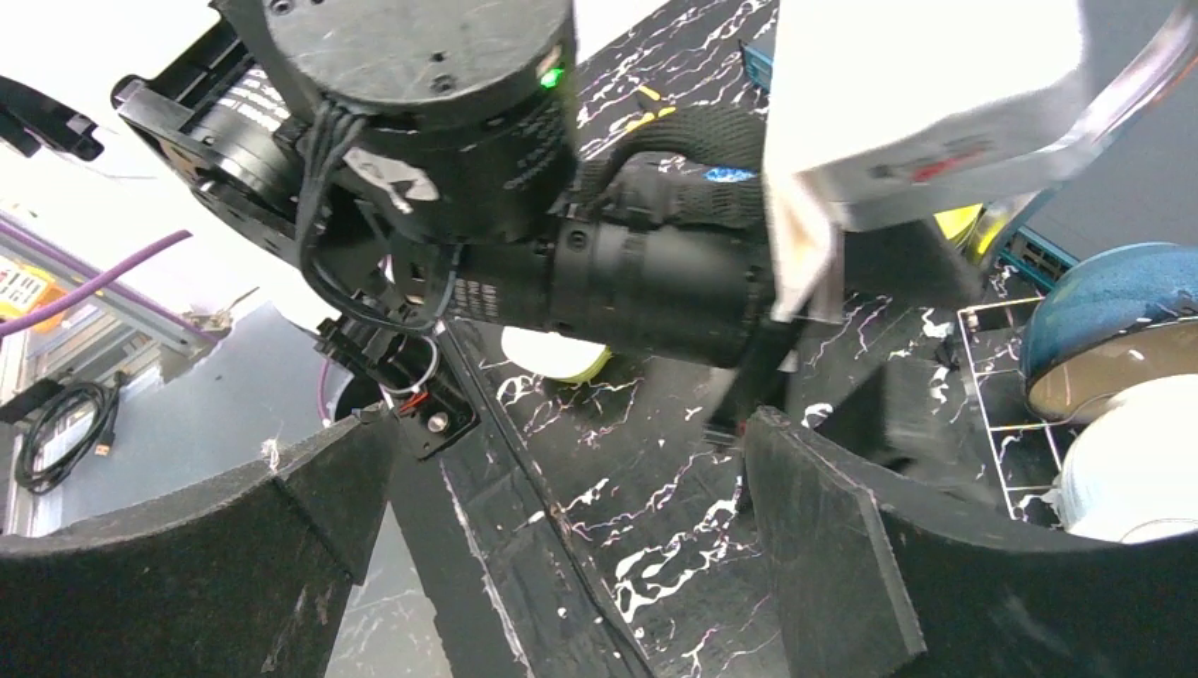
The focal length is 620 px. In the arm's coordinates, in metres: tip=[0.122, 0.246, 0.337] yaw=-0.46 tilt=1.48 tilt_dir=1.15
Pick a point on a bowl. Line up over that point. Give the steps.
Bowl: at (1112, 328)
Going straight down, the gripper lands at: (761, 632)
Gap right in the picture ≈ 0.201 m
Gap up in the picture ≈ 0.096 m
Picture right, in the arm's axes = (cos(yaw), sin(yaw)) = (cos(-0.46), sin(-0.46)) = (0.896, -0.444)
Picture up, in the arm's axes = (-sin(yaw), cos(yaw)) = (0.444, 0.896)
Move = gap right × picture right + gap up × picture up = 0.201 × (0.896, -0.444) + 0.096 × (0.444, 0.896) = (0.223, -0.003) m
Goal = tip + move = (0.122, 0.246) + (0.223, -0.003) = (0.345, 0.243) m
Distance to move = √(0.223² + (-0.003)²) = 0.223 m
Lined up already (within 0.02 m)? 0.223 ≥ 0.02, so no
